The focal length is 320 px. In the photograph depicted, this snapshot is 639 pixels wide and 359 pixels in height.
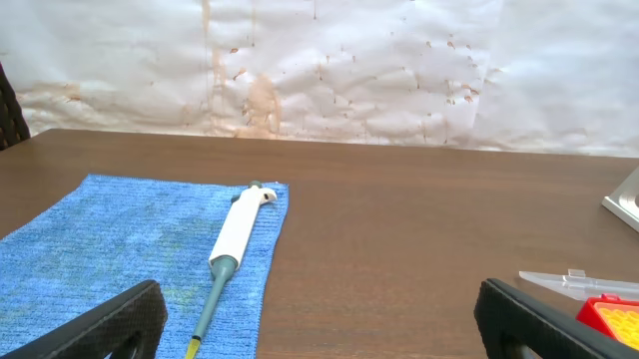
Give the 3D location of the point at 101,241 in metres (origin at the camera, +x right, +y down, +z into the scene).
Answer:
(-0.229, 0.066, 0.348)

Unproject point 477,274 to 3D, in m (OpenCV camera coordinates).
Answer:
(0.172, 0.098, 0.335)

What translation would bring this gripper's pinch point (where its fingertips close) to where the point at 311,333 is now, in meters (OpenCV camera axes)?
(-0.001, 0.093, 0.174)

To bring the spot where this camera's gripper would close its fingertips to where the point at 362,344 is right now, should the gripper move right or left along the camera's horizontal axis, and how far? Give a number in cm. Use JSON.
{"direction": "right", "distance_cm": 4.1}

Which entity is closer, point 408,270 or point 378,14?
point 408,270

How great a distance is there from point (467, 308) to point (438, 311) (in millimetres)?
29

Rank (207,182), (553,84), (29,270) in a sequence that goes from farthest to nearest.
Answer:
(553,84), (207,182), (29,270)

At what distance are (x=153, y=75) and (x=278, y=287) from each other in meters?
0.463

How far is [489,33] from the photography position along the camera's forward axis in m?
0.524

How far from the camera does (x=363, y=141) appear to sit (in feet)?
2.019

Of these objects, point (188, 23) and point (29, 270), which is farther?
point (188, 23)

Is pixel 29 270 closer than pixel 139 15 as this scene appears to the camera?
Yes

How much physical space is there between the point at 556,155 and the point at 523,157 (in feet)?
0.243

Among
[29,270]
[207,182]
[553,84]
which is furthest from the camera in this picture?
[553,84]

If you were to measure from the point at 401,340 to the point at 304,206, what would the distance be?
0.677ft

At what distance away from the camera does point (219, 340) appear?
257mm

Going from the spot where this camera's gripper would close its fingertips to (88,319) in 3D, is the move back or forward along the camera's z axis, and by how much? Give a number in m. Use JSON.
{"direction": "back", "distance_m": 0.022}

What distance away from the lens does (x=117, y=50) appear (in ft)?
1.817

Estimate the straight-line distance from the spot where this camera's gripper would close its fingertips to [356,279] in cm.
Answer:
24.0

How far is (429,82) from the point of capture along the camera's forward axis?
0.561 metres

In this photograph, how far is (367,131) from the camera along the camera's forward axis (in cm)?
60.6

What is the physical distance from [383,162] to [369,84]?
0.140 meters

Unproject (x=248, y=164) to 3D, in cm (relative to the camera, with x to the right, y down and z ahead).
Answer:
(-10.4, -2.7, 52.7)

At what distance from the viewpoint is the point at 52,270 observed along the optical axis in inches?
12.18

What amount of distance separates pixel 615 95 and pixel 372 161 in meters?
0.443

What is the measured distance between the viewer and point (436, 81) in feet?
1.836

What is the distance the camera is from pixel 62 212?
1.272ft
